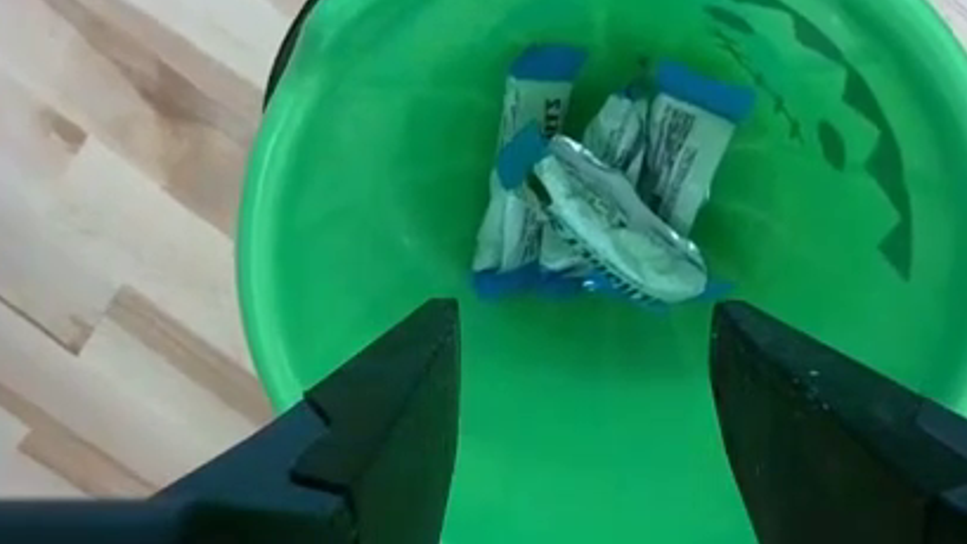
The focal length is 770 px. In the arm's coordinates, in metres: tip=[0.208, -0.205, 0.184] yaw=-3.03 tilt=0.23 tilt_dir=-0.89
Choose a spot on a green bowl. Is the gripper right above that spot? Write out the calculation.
Green bowl: at (845, 266)
Going straight down, the gripper lands at: (623, 196)
Error right in the image ~ 0.063 m
Error up in the image ~ -0.013 m
Image right, in the arm's axes = (cos(yaw), sin(yaw)) = (cos(-3.03), sin(-3.03)) = (-0.994, -0.111)
Image up, in the arm's axes = (-sin(yaw), cos(yaw)) = (0.111, -0.994)
Move = error right * image right + error up * image up = 0.063 * (-0.994, -0.111) + (-0.013) * (0.111, -0.994) = (-0.064, 0.006) m
New position = tip + move = (0.208, -0.205) + (-0.064, 0.006) = (0.144, -0.199) m
Length of the move = sqrt((-0.064)**2 + 0.006**2) = 0.064 m
Lined up (within 0.02 m)? 0.064 >= 0.02, so no
